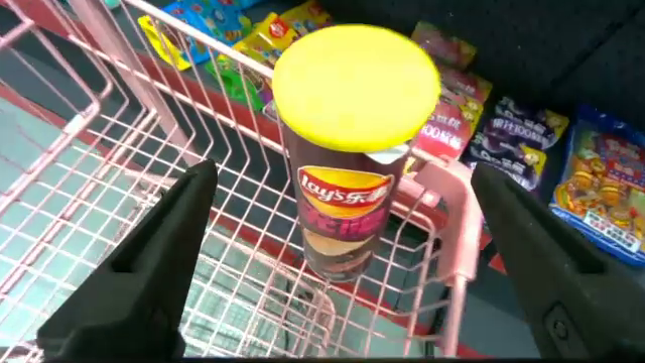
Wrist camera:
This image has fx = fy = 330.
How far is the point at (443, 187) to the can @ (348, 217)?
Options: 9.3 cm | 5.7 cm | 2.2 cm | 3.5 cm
9.3 cm

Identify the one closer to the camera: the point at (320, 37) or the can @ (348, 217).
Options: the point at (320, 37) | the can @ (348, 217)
the point at (320, 37)

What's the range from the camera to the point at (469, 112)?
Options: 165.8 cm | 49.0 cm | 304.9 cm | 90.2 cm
49.0 cm

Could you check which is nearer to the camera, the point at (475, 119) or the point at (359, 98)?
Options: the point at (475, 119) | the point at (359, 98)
the point at (359, 98)

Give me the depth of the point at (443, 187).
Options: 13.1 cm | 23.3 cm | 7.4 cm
23.3 cm

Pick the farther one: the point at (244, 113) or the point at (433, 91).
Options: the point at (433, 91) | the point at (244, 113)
the point at (244, 113)

